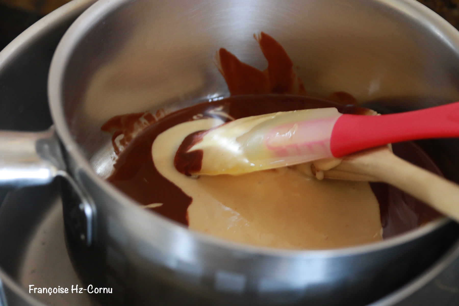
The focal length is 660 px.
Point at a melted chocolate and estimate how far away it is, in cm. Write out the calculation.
Pixel: (237, 107)
Endpoints: (101, 128), (434, 165)
Size in the image = √((434 − 101)² + (165 − 128)²) = 335 px
True size ≈ 14.0 cm
Depth = focal length × true size / size in the image = 660 × 14.0 / 335 = 27.6 cm
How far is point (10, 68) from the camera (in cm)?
23.4
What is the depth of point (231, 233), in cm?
23.8
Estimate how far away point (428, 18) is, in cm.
24.6
